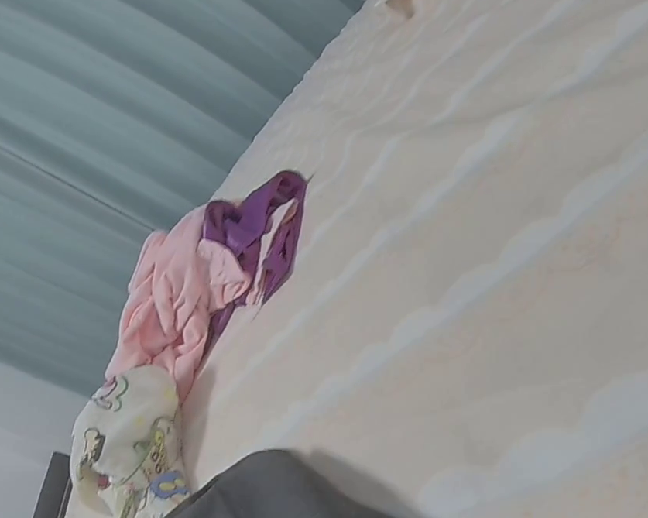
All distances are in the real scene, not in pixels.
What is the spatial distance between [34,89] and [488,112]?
1831mm

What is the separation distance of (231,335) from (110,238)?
1.734m

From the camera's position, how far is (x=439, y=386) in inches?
5.39

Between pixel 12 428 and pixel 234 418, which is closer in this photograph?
pixel 234 418

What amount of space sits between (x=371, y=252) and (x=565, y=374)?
147mm

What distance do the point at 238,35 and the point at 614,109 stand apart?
1.507 metres

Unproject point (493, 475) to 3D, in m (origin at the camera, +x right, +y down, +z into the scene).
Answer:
(0.050, 0.060, 0.098)

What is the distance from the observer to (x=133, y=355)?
401 millimetres

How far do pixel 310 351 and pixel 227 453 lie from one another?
100 mm

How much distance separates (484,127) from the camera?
21.2 centimetres

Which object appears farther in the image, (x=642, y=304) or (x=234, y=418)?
(x=234, y=418)

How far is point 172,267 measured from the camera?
0.398 m

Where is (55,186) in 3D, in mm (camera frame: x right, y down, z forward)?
(-1182, -388, 1666)

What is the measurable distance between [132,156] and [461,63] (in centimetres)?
163.0

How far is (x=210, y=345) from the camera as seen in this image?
427mm

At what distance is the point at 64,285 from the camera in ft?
6.456

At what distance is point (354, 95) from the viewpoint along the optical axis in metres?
0.477

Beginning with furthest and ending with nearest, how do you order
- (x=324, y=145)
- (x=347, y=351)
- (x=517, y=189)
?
(x=324, y=145)
(x=347, y=351)
(x=517, y=189)

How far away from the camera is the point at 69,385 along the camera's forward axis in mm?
2449

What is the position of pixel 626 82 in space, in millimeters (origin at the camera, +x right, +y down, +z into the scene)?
(122, -83, 145)

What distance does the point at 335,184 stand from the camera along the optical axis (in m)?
0.350

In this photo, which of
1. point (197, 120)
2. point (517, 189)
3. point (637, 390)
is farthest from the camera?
point (197, 120)

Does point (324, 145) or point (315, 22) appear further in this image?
point (315, 22)
